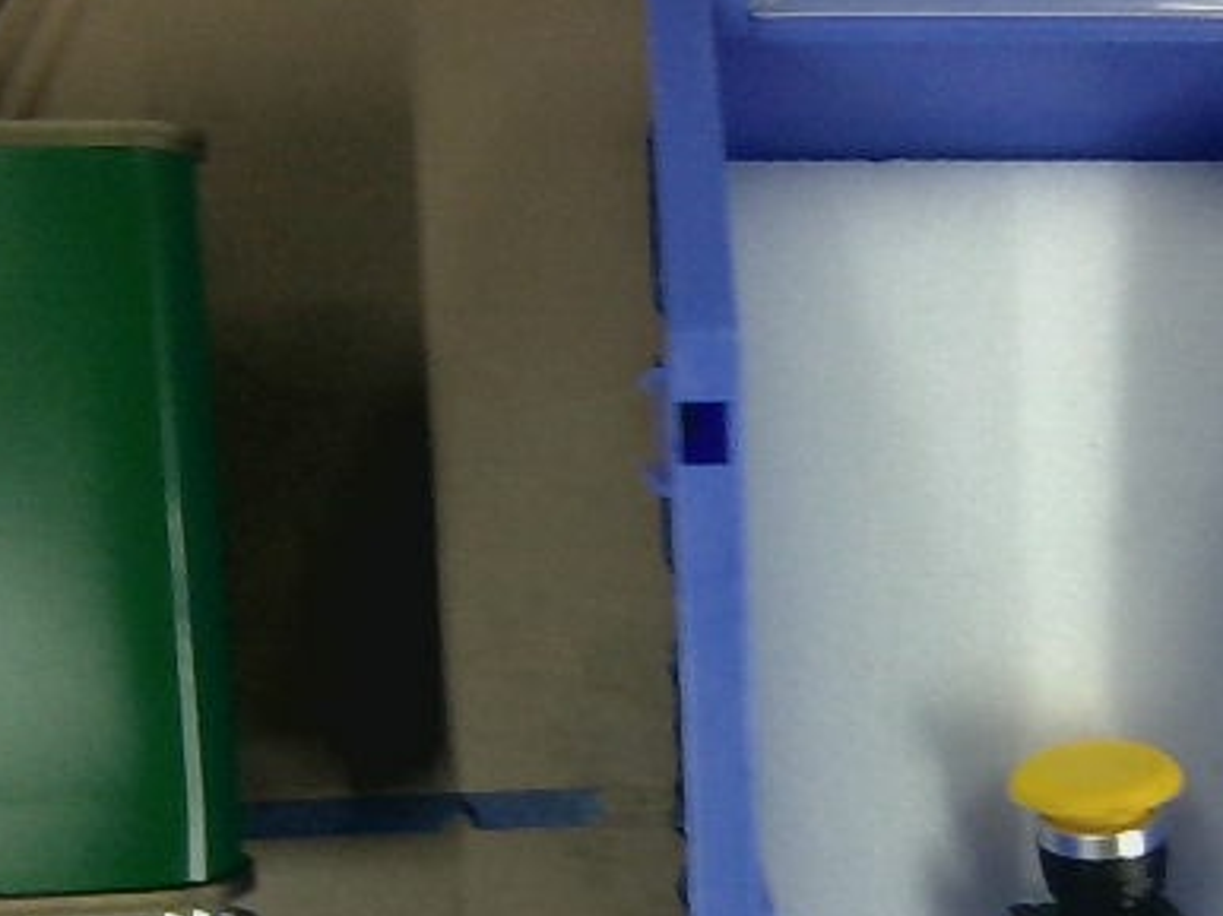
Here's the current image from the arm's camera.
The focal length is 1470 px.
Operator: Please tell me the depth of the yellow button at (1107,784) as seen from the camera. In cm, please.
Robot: 33.3
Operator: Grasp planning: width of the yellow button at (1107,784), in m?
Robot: 0.038
